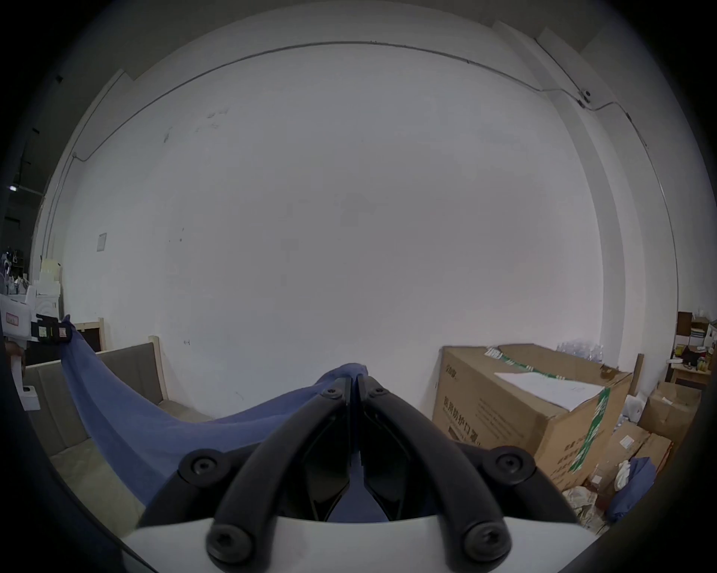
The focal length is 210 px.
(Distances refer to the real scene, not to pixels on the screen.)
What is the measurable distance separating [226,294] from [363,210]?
28.55 inches

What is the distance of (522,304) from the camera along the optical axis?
833 mm

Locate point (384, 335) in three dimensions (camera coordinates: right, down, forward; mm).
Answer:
(107, 197, 851)

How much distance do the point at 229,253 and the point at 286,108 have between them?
894mm

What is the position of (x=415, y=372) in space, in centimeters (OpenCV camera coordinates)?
(24.6, 36.7, 84.6)

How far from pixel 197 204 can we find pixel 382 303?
3.592ft

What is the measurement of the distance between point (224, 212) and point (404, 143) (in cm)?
94.6

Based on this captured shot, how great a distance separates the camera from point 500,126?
2.815ft

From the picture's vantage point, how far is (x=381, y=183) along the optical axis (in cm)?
86.9

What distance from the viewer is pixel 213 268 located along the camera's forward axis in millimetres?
863

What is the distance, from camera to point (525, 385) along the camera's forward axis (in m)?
0.40

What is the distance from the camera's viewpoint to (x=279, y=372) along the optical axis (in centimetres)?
84.8

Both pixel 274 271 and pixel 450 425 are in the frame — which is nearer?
pixel 450 425

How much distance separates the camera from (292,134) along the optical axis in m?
0.88

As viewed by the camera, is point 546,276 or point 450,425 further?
point 546,276

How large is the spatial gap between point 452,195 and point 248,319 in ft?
3.53

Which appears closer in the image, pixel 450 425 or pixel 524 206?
pixel 450 425

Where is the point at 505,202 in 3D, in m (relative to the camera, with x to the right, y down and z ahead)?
(0.737, -0.425, 0.850)

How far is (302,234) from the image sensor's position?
0.86 metres

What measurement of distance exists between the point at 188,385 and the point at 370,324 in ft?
3.50

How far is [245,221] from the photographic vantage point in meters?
0.87
